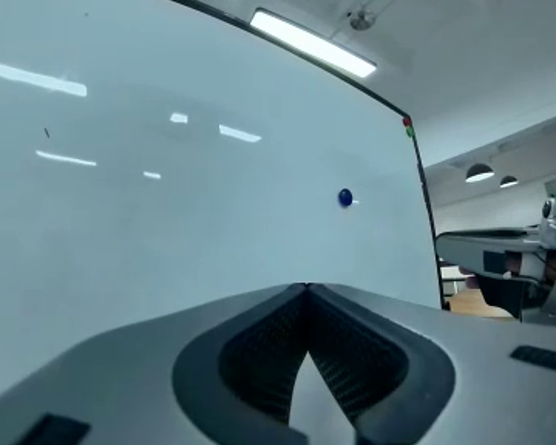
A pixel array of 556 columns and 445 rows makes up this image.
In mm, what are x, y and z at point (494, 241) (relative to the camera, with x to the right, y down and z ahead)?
(183, 27, 153)

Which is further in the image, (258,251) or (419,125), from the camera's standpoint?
(419,125)

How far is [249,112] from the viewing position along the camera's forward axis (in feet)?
0.989

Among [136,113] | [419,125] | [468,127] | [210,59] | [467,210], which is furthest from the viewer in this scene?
[467,210]

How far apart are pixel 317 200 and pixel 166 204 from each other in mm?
210

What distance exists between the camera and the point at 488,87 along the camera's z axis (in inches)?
68.33

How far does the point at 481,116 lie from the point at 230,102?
3043mm

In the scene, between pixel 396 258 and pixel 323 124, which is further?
pixel 396 258

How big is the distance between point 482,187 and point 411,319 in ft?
23.537

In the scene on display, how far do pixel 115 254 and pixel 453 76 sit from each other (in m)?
3.548

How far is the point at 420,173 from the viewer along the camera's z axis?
57.1 centimetres

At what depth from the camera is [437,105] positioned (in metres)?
2.345

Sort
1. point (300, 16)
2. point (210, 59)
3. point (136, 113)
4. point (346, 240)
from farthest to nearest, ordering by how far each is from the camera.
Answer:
point (300, 16)
point (346, 240)
point (210, 59)
point (136, 113)

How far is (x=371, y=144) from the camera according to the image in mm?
454

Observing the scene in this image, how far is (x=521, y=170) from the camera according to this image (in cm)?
403.7

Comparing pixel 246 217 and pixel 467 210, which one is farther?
pixel 467 210

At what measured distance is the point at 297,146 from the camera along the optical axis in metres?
0.341

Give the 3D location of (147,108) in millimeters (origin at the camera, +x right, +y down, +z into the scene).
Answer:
(-152, -120, 231)

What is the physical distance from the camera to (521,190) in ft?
13.781

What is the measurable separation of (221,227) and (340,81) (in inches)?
15.65

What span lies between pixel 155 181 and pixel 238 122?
5.18 inches

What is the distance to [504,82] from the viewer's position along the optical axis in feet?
5.139

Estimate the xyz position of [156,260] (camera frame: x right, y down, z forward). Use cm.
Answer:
(-12.1, 4.1, 23.1)
